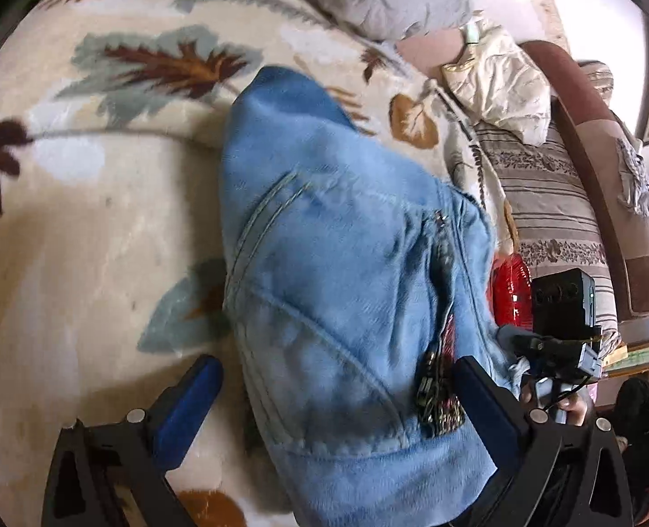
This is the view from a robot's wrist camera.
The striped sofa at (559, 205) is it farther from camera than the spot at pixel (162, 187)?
yes
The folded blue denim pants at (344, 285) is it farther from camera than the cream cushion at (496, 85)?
no
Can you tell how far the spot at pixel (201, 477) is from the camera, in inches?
3.2 in
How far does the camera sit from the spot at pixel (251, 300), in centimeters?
9.2 cm
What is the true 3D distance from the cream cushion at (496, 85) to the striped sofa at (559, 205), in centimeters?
34.9 cm
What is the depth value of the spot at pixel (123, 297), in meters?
0.087 m
